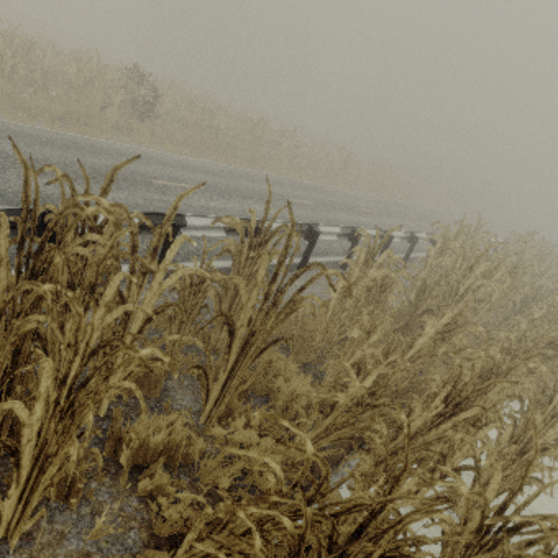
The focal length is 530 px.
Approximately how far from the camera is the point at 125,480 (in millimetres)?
3472

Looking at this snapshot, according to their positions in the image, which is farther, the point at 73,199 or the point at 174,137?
the point at 174,137

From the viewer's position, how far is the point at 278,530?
7.22 feet

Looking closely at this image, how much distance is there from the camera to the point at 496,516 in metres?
3.36

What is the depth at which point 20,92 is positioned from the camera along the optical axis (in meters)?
17.4

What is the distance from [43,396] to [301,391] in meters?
2.96

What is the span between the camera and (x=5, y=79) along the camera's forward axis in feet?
50.8

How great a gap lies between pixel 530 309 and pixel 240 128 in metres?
15.2

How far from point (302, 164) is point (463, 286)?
21.2 m

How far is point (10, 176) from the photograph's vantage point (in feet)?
27.2

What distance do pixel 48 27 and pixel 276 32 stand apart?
25546 millimetres

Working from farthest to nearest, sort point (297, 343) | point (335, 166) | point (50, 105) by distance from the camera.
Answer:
1. point (335, 166)
2. point (50, 105)
3. point (297, 343)

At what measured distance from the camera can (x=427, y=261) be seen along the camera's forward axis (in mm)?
11825

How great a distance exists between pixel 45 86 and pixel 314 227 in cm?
1091

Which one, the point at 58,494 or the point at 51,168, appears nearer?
the point at 58,494

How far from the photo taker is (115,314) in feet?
11.3

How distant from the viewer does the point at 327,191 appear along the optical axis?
23607mm

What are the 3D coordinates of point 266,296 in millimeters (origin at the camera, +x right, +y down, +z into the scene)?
(-118, 167, 4277)

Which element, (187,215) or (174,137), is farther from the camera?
(174,137)

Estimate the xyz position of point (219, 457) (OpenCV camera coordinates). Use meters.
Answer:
(-0.48, 1.40, 3.89)

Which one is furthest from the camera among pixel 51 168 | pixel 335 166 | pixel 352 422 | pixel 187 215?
pixel 335 166

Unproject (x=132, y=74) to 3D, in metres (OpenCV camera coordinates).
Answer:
(-5.26, -6.94, 19.53)
